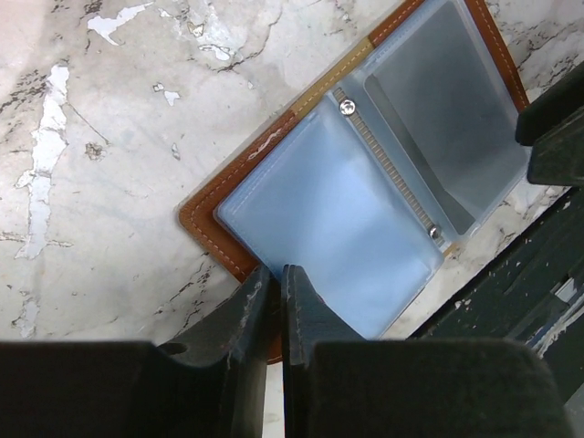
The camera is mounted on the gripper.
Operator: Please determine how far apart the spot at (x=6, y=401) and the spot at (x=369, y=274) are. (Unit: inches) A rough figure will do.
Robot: 6
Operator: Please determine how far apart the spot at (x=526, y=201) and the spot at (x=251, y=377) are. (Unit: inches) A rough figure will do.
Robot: 8
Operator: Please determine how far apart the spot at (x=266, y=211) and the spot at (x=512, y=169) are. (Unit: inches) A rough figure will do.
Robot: 5
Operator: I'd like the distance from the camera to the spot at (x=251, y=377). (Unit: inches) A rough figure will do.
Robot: 3
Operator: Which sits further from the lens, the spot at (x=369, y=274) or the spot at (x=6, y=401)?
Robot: spot at (x=369, y=274)
